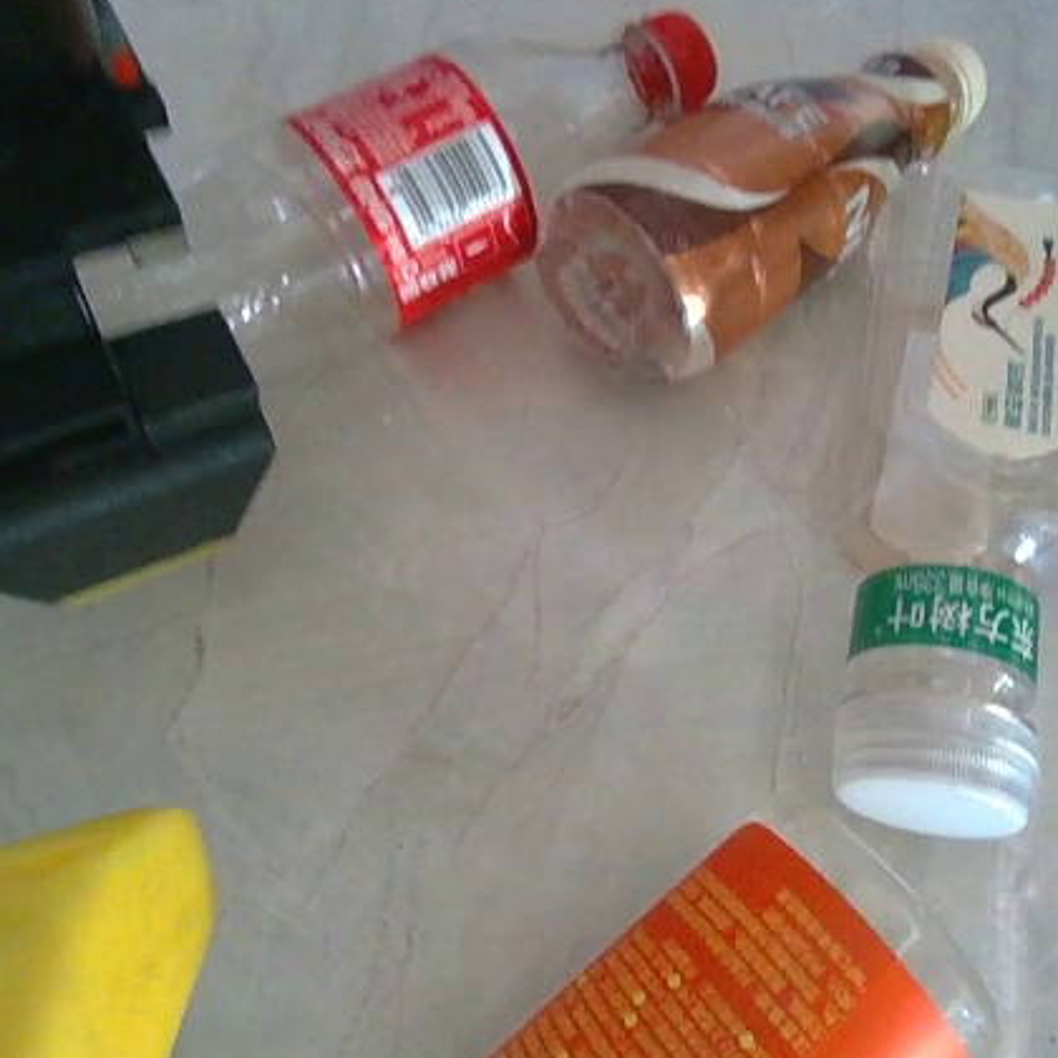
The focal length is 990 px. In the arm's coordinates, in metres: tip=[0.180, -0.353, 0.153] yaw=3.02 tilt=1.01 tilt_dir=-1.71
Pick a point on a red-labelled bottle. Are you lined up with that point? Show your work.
Red-labelled bottle: pixel (401, 170)
Going straight down, the gripper lands at: (638, 962)
Gap right in the image ≈ -0.059 m
Gap up in the image ≈ 0.176 m
Image right, in the arm's axes = (cos(yaw), sin(yaw)) = (cos(3.02), sin(3.02)) = (-0.993, 0.121)
Image up, in the arm's axes = (-sin(yaw), cos(yaw)) = (-0.121, -0.993)
Move = gap right × image right + gap up × image up = -0.059 × (-0.993, 0.121) + 0.176 × (-0.121, -0.993) = (0.037, -0.182) m
Goal = tip + move = (0.180, -0.353) + (0.037, -0.182) = (0.217, -0.535) m
Length of the move = √(0.037² + (-0.182)²) = 0.186 m
Lined up (within 0.02 m)? 0.186 ≥ 0.02, so no
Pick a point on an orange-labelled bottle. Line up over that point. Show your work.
Orange-labelled bottle: pixel (729, 1001)
Going straight down, the gripper lands at: (638, 962)
Gap right in the image ≈ 0.014 m
Gap up in the image ≈ -0.006 m
Image right, in the arm's axes = (cos(yaw), sin(yaw)) = (cos(3.02), sin(3.02)) = (-0.993, 0.121)
Image up, in the arm's axes = (-sin(yaw), cos(yaw)) = (-0.121, -0.993)
Move = gap right × image right + gap up × image up = 0.014 × (-0.993, 0.121) + (-0.006) × (-0.121, -0.993) = (-0.013, 0.008) m
Goal = tip + move = (0.180, -0.353) + (-0.013, 0.008) = (0.167, -0.345) m
Length of the move = √((-0.013)² + 0.008²) = 0.015 m
Lined up to begin with (within 0.02 m)? 0.015 < 0.02, so yes
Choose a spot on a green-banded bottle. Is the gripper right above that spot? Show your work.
Green-banded bottle: pixel (968, 613)
Going straight down, the gripper lands at: (638, 962)
Gap right in the image ≈ 0.068 m
Gap up in the image ≈ 0.066 m
Image right, in the arm's axes = (cos(yaw), sin(yaw)) = (cos(3.02), sin(3.02)) = (-0.993, 0.121)
Image up, in the arm's axes = (-sin(yaw), cos(yaw)) = (-0.121, -0.993)
Move = gap right × image right + gap up × image up = 0.068 × (-0.993, 0.121) + 0.066 × (-0.121, -0.993) = (-0.076, -0.057) m
Goal = tip + move = (0.180, -0.353) + (-0.076, -0.057) = (0.104, -0.410) m
Length of the move = √((-0.076)² + (-0.057)²) = 0.095 m
Lined up (within 0.02 m)? 0.095 ≥ 0.02, so no
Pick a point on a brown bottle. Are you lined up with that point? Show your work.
Brown bottle: pixel (729, 248)
Going straight down, the gripper lands at: (638, 962)
Gap right in the image ≈ 0.021 m
Gap up in the image ≈ 0.157 m
Image right, in the arm's axes = (cos(yaw), sin(yaw)) = (cos(3.02), sin(3.02)) = (-0.993, 0.121)
Image up, in the arm's axes = (-sin(yaw), cos(yaw)) = (-0.121, -0.993)
Move = gap right × image right + gap up × image up = 0.021 × (-0.993, 0.121) + 0.157 × (-0.121, -0.993) = (-0.040, -0.153) m
Goal = tip + move = (0.180, -0.353) + (-0.040, -0.153) = (0.140, -0.506) m
Length of the move = √((-0.040)² + (-0.153)²) = 0.158 m
Lined up (within 0.02 m)? 0.158 ≥ 0.02, so no
